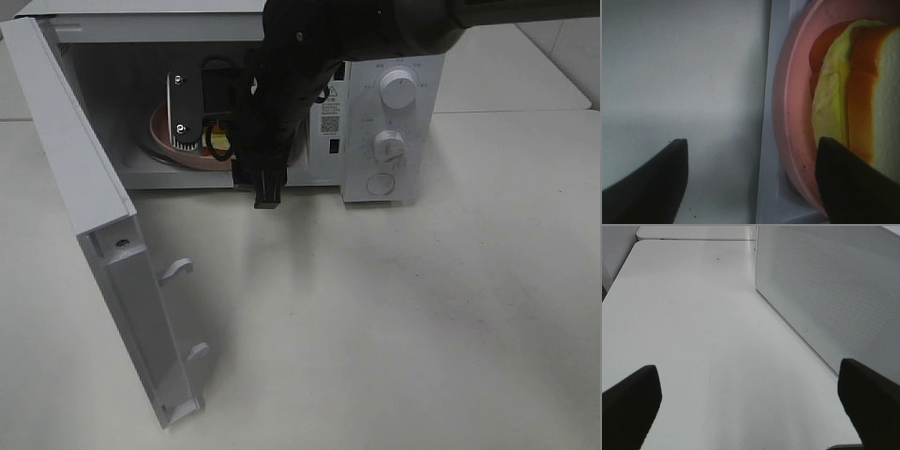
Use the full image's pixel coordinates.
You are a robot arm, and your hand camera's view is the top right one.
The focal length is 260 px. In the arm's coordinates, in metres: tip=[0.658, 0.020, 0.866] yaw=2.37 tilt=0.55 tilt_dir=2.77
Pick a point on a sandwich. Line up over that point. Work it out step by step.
Sandwich: at (855, 89)
Spot straight below the gripper: (680, 105)
Gap right in the picture: about 0.121 m
Gap up in the picture: about 0.017 m
Picture right, in the arm's axes = (cos(yaw), sin(yaw)) = (cos(2.37), sin(2.37)) = (-0.717, 0.697)
Picture up, in the arm's axes = (-sin(yaw), cos(yaw)) = (-0.697, -0.717)
Move = gap right * picture right + gap up * picture up = 0.121 * (-0.717, 0.697) + 0.017 * (-0.697, -0.717) = (-0.099, 0.072) m
New position = tip + move = (0.658, 0.020) + (-0.099, 0.072) = (0.559, 0.092) m
Length of the move = sqrt((-0.099)^2 + 0.072^2) = 0.122 m
Lined up to begin with (within 0.02 m)? 0.122 >= 0.02, so no
